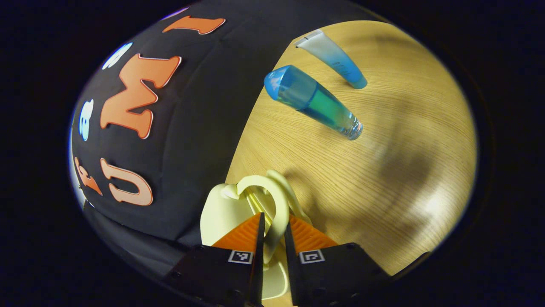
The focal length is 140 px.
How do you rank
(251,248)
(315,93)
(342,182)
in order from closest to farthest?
(251,248)
(315,93)
(342,182)

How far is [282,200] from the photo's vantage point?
0.421 feet

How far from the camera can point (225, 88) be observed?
0.487 m

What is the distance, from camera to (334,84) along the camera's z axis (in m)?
0.223

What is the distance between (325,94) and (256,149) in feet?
1.163

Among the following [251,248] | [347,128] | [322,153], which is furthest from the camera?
[322,153]

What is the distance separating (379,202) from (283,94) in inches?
7.02

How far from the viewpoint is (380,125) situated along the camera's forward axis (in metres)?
0.141

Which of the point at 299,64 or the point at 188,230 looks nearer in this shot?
the point at 299,64

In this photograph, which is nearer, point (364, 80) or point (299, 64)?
point (364, 80)

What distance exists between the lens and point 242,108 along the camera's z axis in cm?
57.8

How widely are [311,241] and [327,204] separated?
0.123 m

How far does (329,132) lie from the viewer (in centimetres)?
22.1

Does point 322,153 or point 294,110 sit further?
point 294,110

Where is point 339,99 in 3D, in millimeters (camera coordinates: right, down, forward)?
(124, -120, 210)

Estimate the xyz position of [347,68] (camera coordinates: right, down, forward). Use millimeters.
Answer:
(109, -145, 135)

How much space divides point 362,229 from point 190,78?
690 millimetres

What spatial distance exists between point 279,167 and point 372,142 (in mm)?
212

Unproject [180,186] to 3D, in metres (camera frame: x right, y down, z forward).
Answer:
(-0.472, 0.178, 0.573)

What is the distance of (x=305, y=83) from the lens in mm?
99

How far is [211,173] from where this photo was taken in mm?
651

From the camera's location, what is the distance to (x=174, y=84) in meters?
0.357

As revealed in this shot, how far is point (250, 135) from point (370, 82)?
46.0 cm
